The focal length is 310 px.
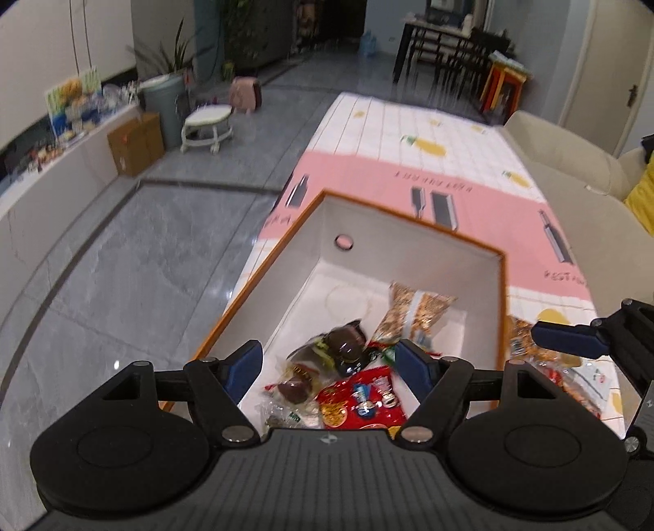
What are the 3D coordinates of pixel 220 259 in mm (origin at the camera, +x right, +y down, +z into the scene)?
(-349, -40, 940)

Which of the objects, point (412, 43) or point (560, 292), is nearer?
point (560, 292)

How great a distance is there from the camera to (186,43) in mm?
1473

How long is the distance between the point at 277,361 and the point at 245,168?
1200 millimetres

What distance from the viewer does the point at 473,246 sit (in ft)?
0.968

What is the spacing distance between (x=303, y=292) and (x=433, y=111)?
0.878 metres

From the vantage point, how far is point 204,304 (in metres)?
0.828

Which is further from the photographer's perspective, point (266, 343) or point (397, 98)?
point (397, 98)

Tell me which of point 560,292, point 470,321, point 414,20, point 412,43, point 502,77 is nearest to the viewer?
point 470,321

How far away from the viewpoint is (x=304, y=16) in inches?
136.94

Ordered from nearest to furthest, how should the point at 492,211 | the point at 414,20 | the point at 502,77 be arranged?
the point at 492,211, the point at 502,77, the point at 414,20

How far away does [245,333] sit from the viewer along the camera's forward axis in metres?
0.257

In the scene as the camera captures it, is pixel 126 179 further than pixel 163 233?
Yes

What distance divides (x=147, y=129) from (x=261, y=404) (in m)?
1.504

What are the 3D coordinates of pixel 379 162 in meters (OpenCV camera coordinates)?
(0.108, -0.233, 0.611)

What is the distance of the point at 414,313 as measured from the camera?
30.4 cm

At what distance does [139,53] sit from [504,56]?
114.50 inches

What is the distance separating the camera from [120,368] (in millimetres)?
660

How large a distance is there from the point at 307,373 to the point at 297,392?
21 millimetres

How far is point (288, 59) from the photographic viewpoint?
3.185 metres

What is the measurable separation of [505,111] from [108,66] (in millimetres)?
3100

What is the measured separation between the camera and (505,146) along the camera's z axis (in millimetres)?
797

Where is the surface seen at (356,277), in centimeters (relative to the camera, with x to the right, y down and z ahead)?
(3.6, 0.6, 39.5)
